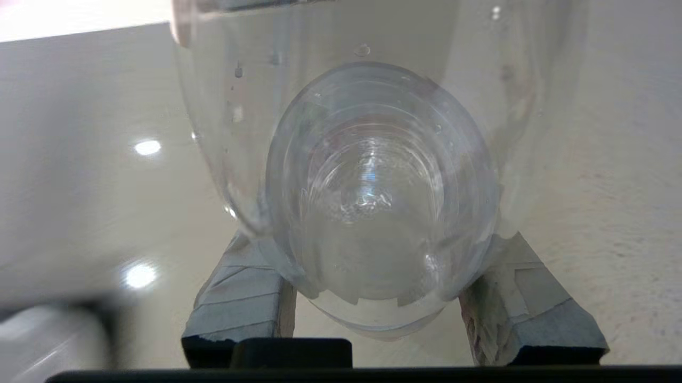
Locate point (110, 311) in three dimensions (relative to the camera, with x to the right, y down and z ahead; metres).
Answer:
(-0.165, 0.084, 0.241)

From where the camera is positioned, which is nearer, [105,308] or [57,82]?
[105,308]

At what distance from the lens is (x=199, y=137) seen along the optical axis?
29.9 centimetres

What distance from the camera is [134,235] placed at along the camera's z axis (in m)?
0.261

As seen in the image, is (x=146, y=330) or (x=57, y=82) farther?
(x=57, y=82)

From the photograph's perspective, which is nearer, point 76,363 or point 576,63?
point 76,363

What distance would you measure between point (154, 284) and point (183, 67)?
0.693ft

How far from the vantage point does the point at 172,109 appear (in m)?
0.301

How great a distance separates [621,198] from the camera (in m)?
0.266

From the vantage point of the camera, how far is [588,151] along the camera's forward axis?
282 mm

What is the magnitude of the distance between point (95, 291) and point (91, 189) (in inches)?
3.35

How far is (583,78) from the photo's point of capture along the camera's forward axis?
0.307m

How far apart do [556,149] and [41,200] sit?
0.423 m

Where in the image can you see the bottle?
[380,181]

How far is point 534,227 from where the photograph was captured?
259 mm

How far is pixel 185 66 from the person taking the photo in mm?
337

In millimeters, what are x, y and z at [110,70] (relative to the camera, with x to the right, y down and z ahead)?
(-221, -116, 323)

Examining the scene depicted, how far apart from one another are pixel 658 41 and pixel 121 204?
1.645 ft
